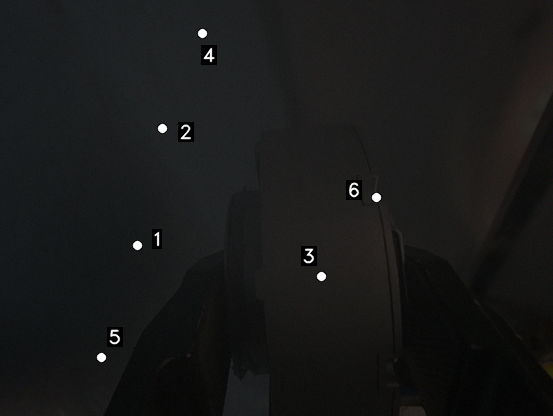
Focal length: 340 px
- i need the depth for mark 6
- I'd say 3.1in.
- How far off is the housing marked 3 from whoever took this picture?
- It's 2.8in away.
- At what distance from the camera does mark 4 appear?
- Approximately 9.8in.
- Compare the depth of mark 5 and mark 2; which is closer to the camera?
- Mark 5, it seems.
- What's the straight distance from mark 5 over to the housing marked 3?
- ~3.7in
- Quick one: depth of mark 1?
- Roughly 5.8in.
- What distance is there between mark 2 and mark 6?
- Close to 5.4in.
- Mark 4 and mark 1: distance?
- Straight line: 6.9in.
